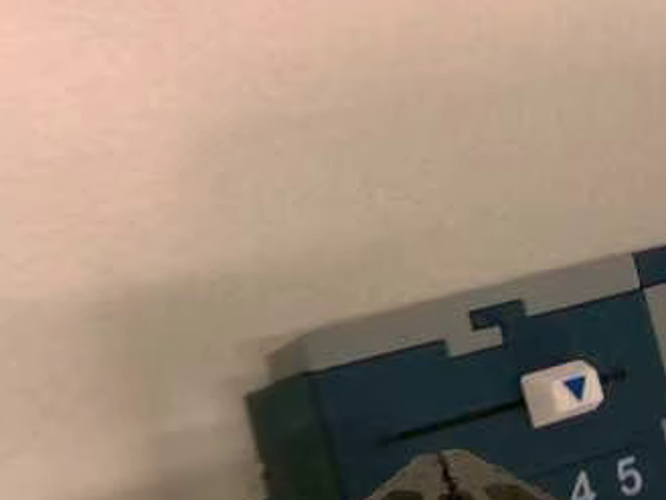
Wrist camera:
the knob at (563, 391) distance from lens: 22.6 centimeters
Euclidean distance the knob at (563, 391) to the surface at (541, 23): 18.6 centimeters
the surface at (450, 169) depth estimate: 33.8 centimeters
nearer to lens (the surface at (142, 55) / the surface at (401, 355)): the surface at (401, 355)
the surface at (359, 53) depth estimate: 34.1 centimeters
the surface at (122, 359) range from camera: 30.1 centimeters
the surface at (122, 359) → the surface at (266, 167) length: 8.6 centimeters
